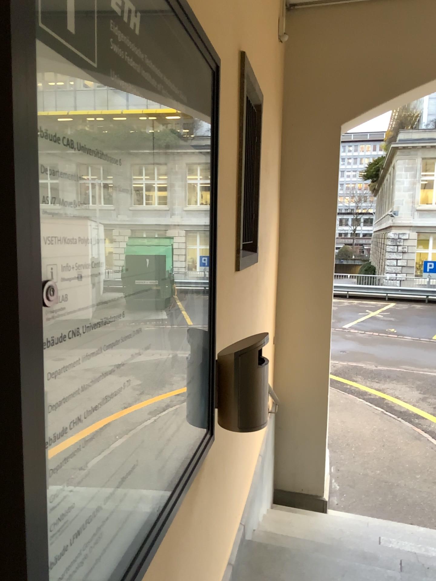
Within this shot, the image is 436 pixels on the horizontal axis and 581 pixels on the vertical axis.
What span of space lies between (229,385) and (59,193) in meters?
1.16

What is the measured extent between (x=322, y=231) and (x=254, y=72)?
1.77 m

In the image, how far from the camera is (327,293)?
402 cm

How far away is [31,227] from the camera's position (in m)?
0.50

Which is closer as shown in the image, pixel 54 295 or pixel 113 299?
pixel 54 295

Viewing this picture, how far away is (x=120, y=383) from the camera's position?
2.71ft

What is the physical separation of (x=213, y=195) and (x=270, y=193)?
47.4 inches

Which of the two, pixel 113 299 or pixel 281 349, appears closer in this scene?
pixel 113 299

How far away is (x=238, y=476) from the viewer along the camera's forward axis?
7.31 feet

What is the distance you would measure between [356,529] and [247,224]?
7.27 feet

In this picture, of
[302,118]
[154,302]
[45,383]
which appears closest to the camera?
[45,383]

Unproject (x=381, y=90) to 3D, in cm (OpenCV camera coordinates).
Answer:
(126, -149, 369)

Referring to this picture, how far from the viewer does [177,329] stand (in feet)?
3.83

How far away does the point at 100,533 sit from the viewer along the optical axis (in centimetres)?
77

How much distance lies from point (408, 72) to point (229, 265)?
2.65 metres

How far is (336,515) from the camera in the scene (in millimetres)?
3922

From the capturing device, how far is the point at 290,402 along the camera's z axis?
4105 mm

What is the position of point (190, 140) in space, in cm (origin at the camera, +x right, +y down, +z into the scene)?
(-7, -36, 122)

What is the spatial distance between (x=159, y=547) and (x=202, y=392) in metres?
0.48

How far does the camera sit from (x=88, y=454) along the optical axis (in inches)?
28.1

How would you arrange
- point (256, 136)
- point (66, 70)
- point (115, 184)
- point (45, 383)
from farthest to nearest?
1. point (256, 136)
2. point (115, 184)
3. point (66, 70)
4. point (45, 383)

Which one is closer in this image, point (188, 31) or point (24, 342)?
point (24, 342)

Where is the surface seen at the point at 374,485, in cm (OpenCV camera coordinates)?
(155, 199, 473)
